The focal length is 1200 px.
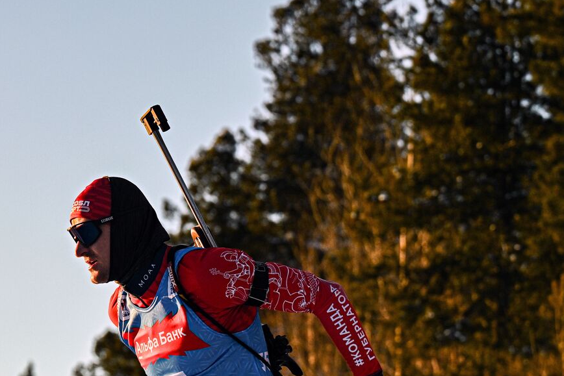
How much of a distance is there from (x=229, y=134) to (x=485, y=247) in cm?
1529

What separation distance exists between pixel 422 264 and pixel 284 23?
1533cm

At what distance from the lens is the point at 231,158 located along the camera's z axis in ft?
124

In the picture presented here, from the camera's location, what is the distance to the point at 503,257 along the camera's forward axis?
2414 centimetres

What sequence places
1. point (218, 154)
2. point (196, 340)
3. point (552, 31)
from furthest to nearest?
point (218, 154) > point (552, 31) > point (196, 340)

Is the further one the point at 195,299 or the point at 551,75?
the point at 551,75

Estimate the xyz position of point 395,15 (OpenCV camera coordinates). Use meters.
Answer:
(2.45, -3.72, 26.03)

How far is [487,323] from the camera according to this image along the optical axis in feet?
77.8

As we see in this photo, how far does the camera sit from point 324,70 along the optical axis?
119 ft

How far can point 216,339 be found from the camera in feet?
16.8

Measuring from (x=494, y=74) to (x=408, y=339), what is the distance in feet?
18.9

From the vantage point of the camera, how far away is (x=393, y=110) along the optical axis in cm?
2526

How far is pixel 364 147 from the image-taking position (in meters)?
33.1

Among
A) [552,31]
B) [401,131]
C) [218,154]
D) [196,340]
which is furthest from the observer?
[218,154]

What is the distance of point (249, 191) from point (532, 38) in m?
13.5

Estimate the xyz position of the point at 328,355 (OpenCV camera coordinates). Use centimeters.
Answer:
(118, 427, 3056)

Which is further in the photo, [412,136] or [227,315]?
[412,136]

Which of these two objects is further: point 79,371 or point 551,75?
point 79,371

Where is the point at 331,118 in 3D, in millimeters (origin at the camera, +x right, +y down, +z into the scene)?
(1453, -2057, 35688)

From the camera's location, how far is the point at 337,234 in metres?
32.1

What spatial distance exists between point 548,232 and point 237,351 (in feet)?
60.2

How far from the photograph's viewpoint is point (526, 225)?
23.6 meters

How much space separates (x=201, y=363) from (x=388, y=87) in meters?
20.2
